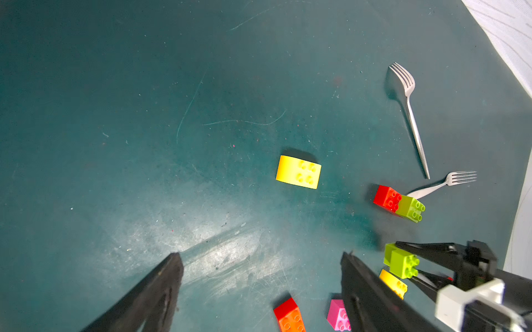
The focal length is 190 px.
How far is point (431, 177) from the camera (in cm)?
37.8
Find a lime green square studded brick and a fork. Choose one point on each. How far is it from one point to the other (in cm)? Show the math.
Lime green square studded brick: at (411, 209), depth ≈ 29.7 cm
Fork: at (457, 178), depth ≈ 40.8 cm
Difference in the image plane ≈ 19.4 cm
Depth difference = 40.8 - 29.7 = 11.1 cm
Straight-line distance = sqrt(difference in the image plane^2 + depth difference^2) = sqrt(19.4^2 + 11.1^2) = 22.4 cm
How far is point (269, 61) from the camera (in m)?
0.238
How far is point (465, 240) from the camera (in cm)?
44.0
